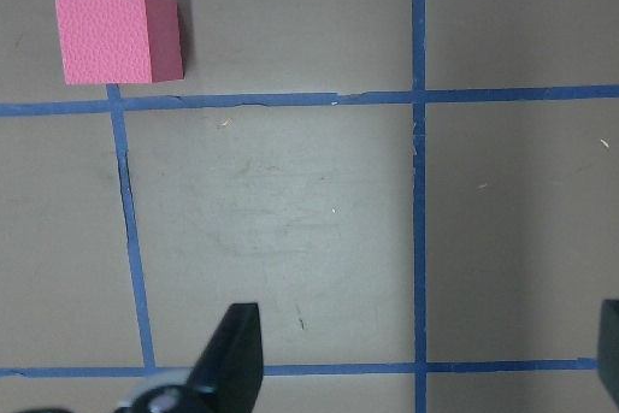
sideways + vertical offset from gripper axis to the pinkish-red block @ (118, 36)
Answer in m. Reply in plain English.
The alignment correction needed for the pinkish-red block @ (118, 36) in the end effector's frame is 0.196 m to the left and 0.083 m up.
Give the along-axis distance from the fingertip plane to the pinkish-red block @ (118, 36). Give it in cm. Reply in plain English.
For the fingertips to be even with the pinkish-red block @ (118, 36), the arm must advance 23.2 cm.
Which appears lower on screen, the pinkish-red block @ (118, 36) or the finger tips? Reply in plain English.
The finger tips are lower in the image.
